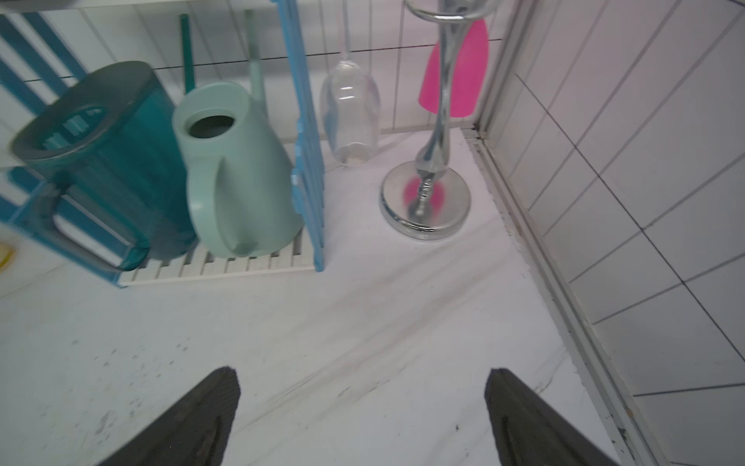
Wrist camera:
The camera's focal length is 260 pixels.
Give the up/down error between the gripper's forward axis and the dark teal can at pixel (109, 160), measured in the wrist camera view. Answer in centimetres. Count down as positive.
-3.2

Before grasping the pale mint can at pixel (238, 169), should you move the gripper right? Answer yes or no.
No

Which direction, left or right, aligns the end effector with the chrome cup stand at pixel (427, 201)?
right

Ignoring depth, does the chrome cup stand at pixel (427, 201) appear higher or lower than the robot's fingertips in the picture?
Higher

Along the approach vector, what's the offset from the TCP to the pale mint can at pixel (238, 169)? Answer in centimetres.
20.2

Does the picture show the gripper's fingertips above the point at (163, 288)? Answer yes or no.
No

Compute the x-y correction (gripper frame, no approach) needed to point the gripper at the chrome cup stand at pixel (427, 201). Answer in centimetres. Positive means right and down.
9.3, 5.2

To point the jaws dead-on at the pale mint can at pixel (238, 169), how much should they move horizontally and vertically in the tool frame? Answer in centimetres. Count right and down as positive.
-13.2, -2.3

